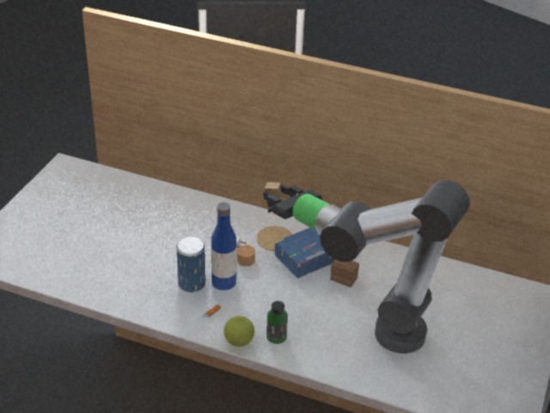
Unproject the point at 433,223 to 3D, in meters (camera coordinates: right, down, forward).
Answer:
(0.312, 0.033, 1.865)

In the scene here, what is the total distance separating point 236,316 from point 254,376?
1.198 m

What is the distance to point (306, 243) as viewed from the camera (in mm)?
2330

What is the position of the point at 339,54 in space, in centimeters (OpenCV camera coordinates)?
(34.2, -81.1, 507.1)

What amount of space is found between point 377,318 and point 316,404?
1123mm

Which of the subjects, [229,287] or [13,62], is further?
[13,62]

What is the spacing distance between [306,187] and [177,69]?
487 mm

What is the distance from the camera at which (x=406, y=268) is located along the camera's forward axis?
1.994 m

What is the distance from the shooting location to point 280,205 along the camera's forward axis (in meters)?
2.040

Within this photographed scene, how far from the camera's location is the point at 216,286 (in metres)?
2.253

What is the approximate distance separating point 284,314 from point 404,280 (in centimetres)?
27.7

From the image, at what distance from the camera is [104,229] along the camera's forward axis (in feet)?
7.934

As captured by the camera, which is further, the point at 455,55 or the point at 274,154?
the point at 455,55

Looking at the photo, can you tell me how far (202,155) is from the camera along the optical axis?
276.3cm

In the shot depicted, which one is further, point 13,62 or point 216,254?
point 13,62

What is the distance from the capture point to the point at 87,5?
542.9cm

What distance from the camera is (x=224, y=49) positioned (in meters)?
2.519
